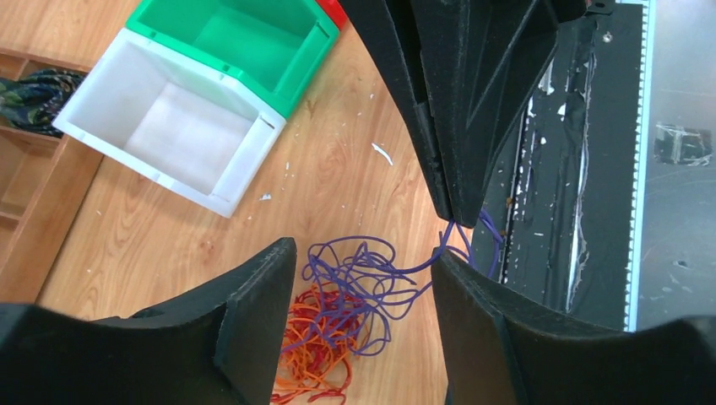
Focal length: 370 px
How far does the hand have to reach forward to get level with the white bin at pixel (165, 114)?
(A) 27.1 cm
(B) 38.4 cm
(A)
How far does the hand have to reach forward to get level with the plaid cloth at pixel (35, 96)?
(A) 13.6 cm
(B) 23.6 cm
(B)
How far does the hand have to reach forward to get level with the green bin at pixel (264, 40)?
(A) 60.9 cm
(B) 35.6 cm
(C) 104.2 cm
(B)
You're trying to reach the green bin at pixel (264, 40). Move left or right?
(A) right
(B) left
(B)
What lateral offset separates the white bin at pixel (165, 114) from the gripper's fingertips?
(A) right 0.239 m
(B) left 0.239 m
(B)
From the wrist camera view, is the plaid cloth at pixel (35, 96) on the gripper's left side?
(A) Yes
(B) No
(A)
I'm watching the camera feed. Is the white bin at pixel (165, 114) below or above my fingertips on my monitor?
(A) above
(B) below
(A)
